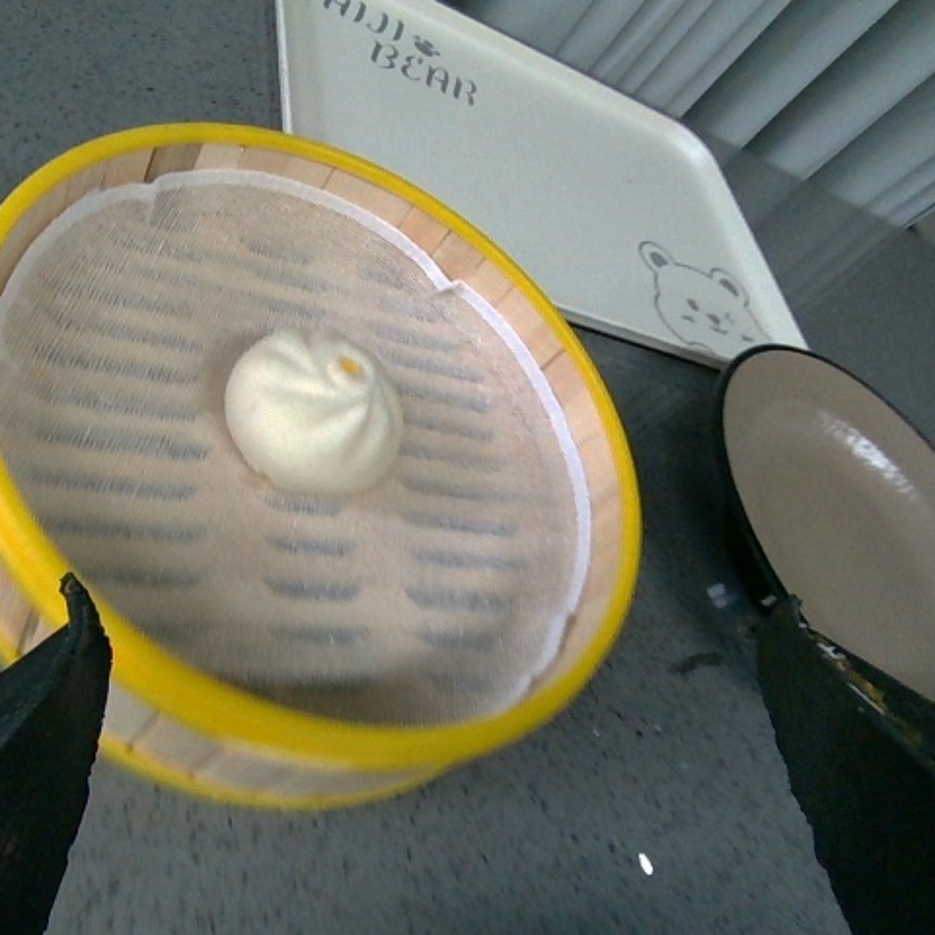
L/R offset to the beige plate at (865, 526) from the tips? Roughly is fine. right by 27 centimetres
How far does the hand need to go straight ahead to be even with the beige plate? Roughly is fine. about 27 centimetres
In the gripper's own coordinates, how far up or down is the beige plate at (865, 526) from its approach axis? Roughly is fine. down by 16 centimetres
